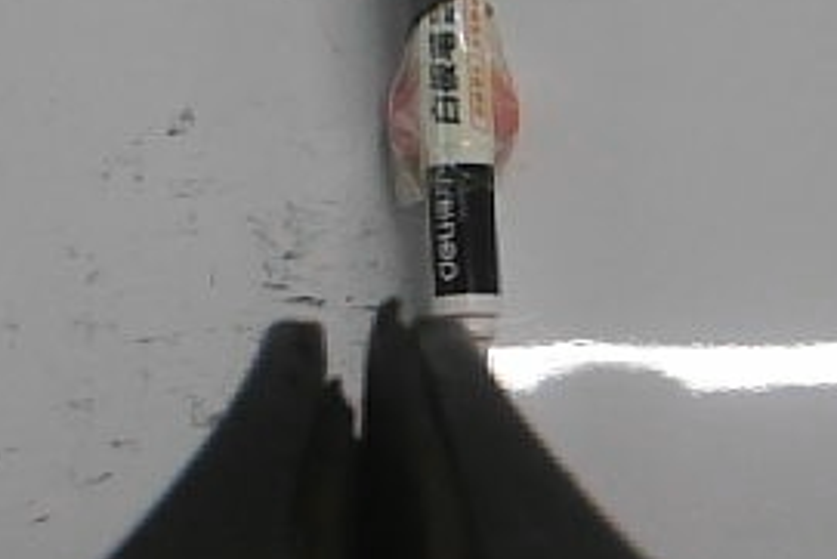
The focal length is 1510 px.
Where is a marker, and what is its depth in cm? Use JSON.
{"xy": [455, 106], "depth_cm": 32.8}
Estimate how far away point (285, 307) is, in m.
0.342
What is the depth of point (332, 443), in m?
0.107
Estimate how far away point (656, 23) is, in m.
0.357
